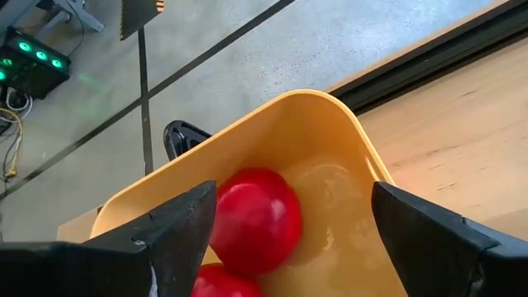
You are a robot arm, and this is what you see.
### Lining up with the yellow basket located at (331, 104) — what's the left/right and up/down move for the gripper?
0.026 metres to the right; 0.029 metres up

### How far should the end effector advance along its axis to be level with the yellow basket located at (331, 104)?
about 0.052 metres

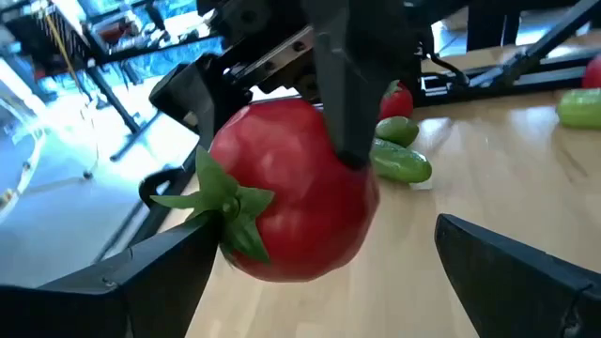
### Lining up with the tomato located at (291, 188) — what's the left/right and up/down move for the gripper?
0.014 metres to the left; 0.018 metres up

